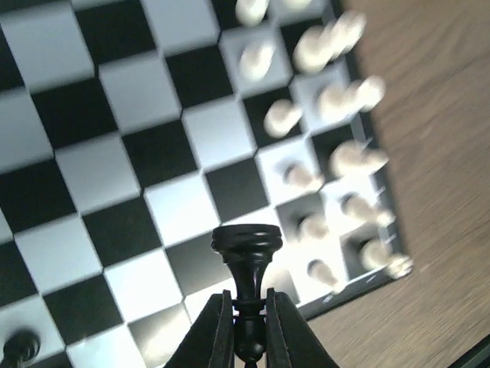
To fit around the white chessmen seen at <284, 114>, the fingers should spread 2cm.
The black pawn seen at <22, 346> has a depth from the camera of 16cm.
